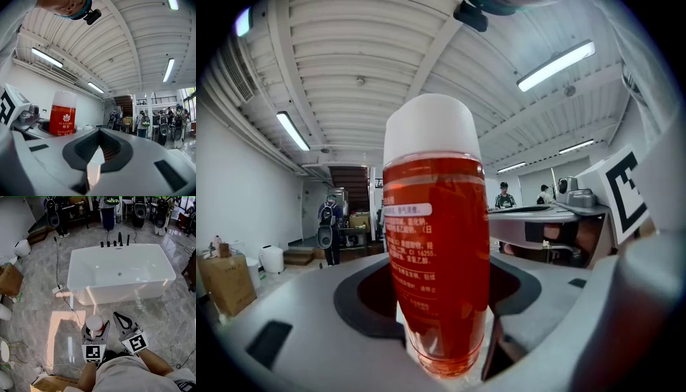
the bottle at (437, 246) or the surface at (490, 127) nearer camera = bottle at (437, 246)
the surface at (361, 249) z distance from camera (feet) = 8.2
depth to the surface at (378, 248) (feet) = 9.3
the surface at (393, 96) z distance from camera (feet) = 4.5
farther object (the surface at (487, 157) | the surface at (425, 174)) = surface at (487, 157)
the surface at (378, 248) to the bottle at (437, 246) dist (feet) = 11.7
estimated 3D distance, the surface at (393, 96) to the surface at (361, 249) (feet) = 11.3
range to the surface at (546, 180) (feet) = 12.2
